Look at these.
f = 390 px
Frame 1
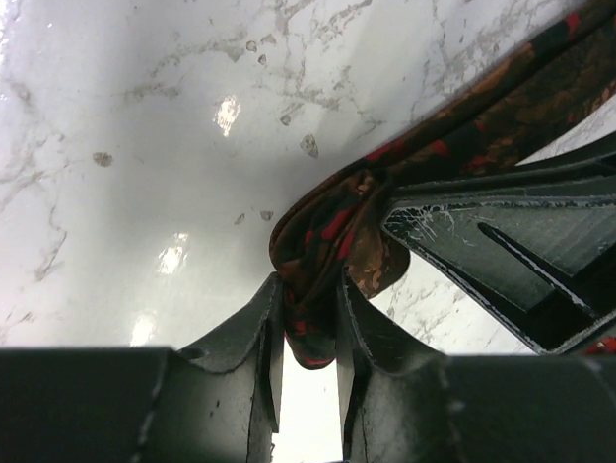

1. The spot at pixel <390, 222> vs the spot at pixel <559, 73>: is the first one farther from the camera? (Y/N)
N
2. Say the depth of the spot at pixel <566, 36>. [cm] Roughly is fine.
approx. 17 cm
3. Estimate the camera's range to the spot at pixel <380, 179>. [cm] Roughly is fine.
approx. 16 cm
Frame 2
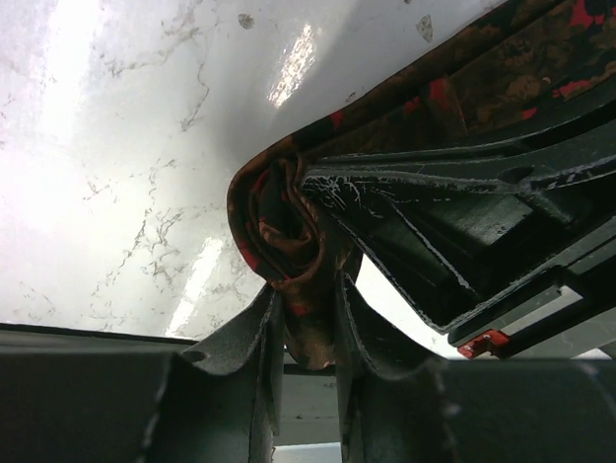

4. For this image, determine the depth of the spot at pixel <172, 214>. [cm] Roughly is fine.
approx. 19 cm
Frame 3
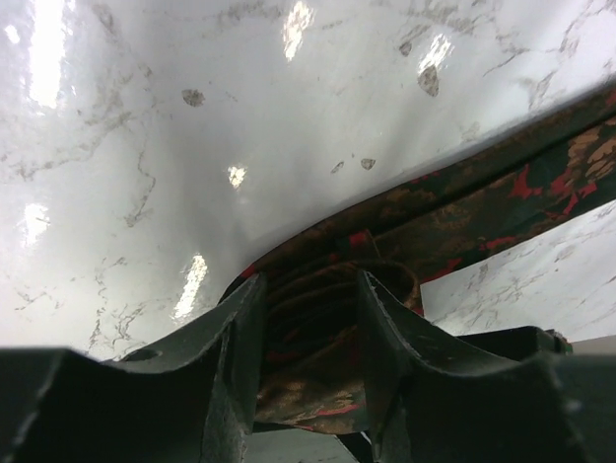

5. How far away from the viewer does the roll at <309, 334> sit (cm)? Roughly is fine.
approx. 16 cm
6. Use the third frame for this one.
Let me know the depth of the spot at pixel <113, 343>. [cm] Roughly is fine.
approx. 17 cm
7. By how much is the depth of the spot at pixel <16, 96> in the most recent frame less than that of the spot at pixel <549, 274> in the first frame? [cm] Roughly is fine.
4 cm
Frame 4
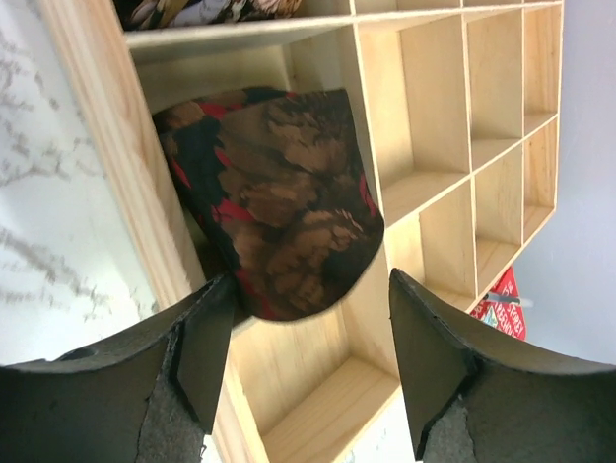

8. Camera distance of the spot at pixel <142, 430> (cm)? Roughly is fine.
approx. 7 cm
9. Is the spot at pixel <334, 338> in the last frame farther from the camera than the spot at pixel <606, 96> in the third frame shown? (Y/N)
Y
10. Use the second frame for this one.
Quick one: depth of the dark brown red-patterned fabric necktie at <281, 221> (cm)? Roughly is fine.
approx. 15 cm
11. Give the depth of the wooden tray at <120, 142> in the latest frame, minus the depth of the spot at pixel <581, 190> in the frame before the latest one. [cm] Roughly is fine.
-4 cm
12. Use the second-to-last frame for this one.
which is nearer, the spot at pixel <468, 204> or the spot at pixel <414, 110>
the spot at pixel <414, 110>
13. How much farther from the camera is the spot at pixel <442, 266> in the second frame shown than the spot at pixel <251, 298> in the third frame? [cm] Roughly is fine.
2 cm
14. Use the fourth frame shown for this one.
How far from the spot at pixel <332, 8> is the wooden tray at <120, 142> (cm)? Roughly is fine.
approx. 11 cm
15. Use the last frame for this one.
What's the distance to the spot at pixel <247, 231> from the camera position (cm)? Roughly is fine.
approx. 13 cm
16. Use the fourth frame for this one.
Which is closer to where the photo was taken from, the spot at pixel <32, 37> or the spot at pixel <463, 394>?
the spot at pixel <463, 394>
